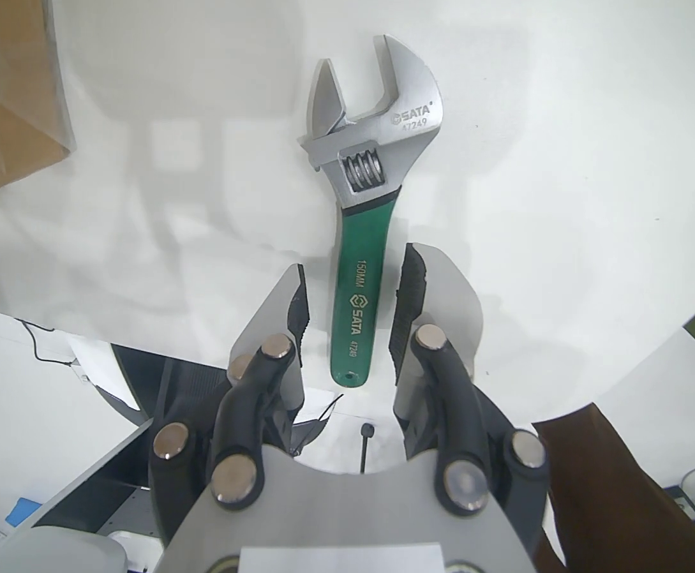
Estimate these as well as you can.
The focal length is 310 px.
How much further from the lens than the spot at pixel (230, 533) is the spot at pixel (439, 318) (m)?
=> The gap is 0.042 m.
How far do you reckon the spot at pixel (489, 2) is from the spot at pixel (252, 494) (m)?
=> Straight line: 0.129 m.
How far does the camera sit from the spot at pixel (101, 199) (m)?
=> The spot at pixel (101, 199) sits about 0.124 m away.
The spot at pixel (90, 396) is how far from the camera (m)?
=> 1.370 m.
From where this photo was taken, how far away is the spot at pixel (252, 494) (m)?
=> 0.057 m or so.
What's the depth to the spot at pixel (489, 2) (m)?
=> About 0.074 m.
